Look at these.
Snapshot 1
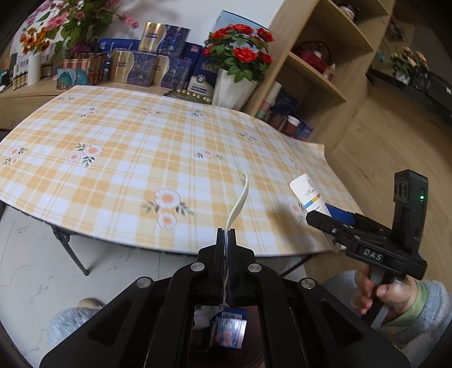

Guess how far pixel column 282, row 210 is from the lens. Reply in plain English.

I'd say 0.335 m.

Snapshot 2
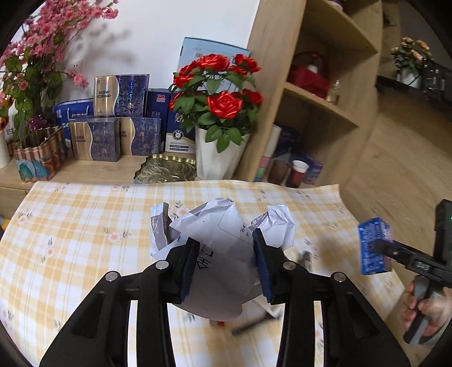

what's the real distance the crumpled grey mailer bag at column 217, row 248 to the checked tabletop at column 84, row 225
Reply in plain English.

Looks like 0.362 m.

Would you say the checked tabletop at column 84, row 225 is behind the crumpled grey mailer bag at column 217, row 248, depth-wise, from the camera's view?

yes

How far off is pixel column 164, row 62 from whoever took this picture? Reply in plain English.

Estimated at 0.562 m.

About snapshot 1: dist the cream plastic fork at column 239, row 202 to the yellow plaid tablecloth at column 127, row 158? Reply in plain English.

That's roughly 0.220 m.

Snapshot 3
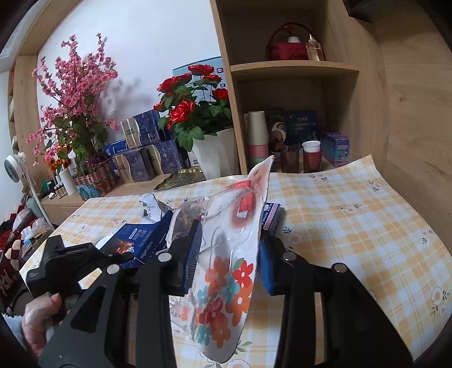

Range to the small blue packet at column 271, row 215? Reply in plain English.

Around 0.312 m.

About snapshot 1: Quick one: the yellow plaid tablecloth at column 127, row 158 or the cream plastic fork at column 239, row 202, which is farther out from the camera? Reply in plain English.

The farther one is the yellow plaid tablecloth.

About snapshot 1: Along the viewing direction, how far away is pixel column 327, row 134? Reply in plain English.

0.767 m or so.

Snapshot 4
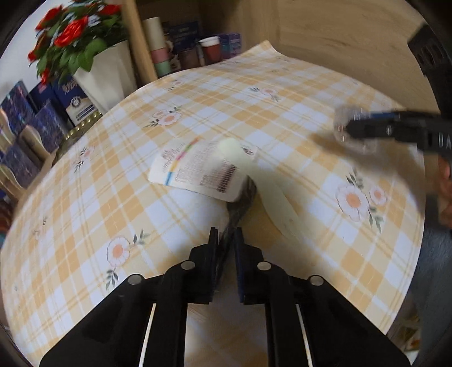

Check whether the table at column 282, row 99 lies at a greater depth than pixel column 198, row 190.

yes

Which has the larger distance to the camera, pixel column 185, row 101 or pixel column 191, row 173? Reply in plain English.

Probably pixel column 185, row 101.

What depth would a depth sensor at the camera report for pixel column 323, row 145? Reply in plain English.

Roughly 0.179 m from the viewpoint.

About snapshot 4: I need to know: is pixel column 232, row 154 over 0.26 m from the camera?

no

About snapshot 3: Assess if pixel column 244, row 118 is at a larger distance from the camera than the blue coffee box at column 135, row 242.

yes

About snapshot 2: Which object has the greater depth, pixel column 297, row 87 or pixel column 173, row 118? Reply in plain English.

I think pixel column 173, row 118.

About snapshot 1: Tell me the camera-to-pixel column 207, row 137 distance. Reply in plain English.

Estimated at 0.430 m.

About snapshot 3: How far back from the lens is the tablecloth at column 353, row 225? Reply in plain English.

0.277 m or so.

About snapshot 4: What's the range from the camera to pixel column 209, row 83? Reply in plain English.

Depth: 0.326 m.

